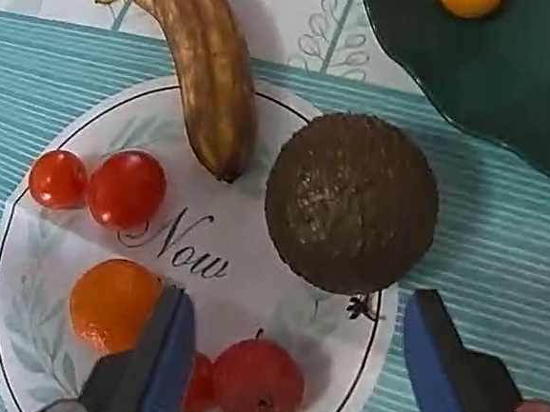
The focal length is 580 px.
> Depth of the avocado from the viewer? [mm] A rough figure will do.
186
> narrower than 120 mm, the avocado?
yes
